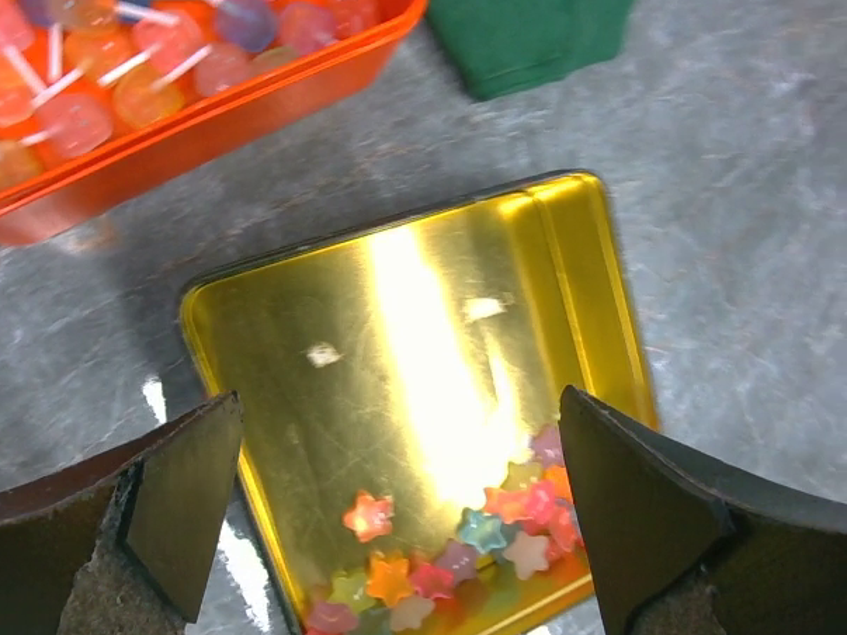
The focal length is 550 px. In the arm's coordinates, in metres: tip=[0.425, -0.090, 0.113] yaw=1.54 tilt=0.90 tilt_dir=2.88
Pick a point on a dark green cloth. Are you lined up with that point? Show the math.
Dark green cloth: pixel (511, 44)
Spot straight below the gripper: (341, 374)
Offset right in the image ≈ 0.073 m
Offset up in the image ≈ 0.144 m
Image right, in the arm's axes = (cos(yaw), sin(yaw)) = (cos(1.54), sin(1.54)) = (0.031, 1.000)
Image up, in the arm's axes = (-sin(yaw), cos(yaw)) = (-1.000, 0.031)
Move = offset right × image right + offset up × image up = 0.073 × (0.031, 1.000) + 0.144 × (-1.000, 0.031) = (-0.142, 0.077) m
Target = tip + move = (0.425, -0.090) + (-0.142, 0.077) = (0.283, -0.013) m
Distance to move = √((-0.142)² + 0.077²) = 0.162 m
Lined up (within 0.02 m)? 0.162 ≥ 0.02, so no
